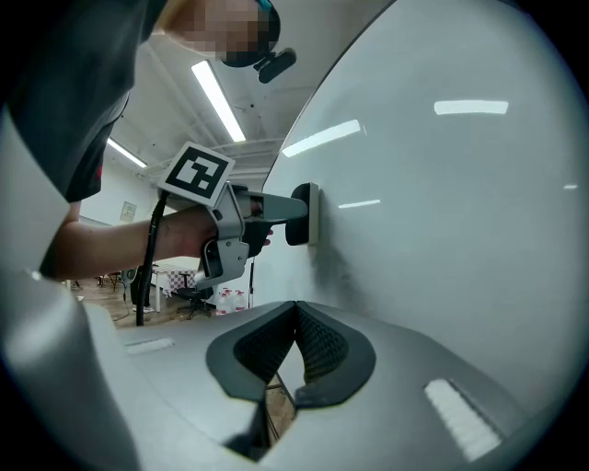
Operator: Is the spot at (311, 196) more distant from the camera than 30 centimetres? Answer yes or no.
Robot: no
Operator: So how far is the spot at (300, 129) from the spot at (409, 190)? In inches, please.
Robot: about 17.0 inches
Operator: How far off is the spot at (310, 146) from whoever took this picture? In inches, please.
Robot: about 12.1 inches
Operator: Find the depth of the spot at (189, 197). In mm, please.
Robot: about 111 millimetres
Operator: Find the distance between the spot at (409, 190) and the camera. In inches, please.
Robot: about 4.0 inches
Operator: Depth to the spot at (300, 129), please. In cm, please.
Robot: about 39.7 centimetres
